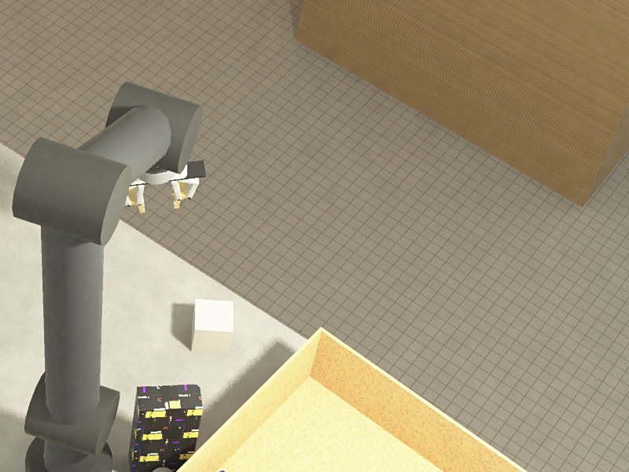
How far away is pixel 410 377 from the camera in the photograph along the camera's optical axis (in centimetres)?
356.8

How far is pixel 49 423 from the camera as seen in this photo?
6.861 ft

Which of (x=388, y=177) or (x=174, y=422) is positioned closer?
(x=174, y=422)

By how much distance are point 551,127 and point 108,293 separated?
1.714m

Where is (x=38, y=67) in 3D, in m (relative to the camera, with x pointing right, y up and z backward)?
(-0.694, 0.425, -4.002)

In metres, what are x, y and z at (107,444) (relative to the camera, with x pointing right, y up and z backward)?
(-0.293, -0.295, -2.251)

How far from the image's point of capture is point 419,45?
396.3 centimetres

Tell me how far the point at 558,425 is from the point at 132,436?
1553mm

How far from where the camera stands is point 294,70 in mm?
4138

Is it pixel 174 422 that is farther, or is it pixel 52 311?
pixel 174 422

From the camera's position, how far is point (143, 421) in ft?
7.049

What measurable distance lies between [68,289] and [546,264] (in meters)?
2.202

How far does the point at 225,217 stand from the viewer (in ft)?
12.407

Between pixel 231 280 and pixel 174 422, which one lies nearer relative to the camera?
pixel 174 422

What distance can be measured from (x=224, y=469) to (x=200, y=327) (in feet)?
0.724

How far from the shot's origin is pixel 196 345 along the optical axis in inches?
94.63

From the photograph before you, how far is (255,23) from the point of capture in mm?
4228

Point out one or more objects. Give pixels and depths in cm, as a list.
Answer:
- cube (211,326): 237.9 cm
